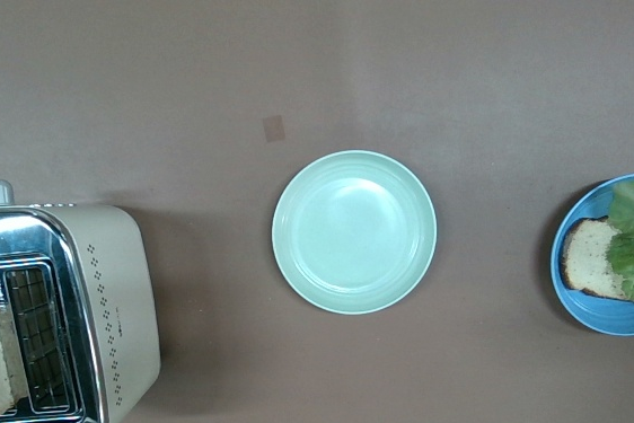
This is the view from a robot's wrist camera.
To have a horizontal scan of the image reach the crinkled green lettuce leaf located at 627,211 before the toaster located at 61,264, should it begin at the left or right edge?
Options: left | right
right

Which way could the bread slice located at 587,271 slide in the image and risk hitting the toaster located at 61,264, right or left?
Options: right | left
left

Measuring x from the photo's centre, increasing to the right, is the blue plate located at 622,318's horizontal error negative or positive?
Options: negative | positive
positive

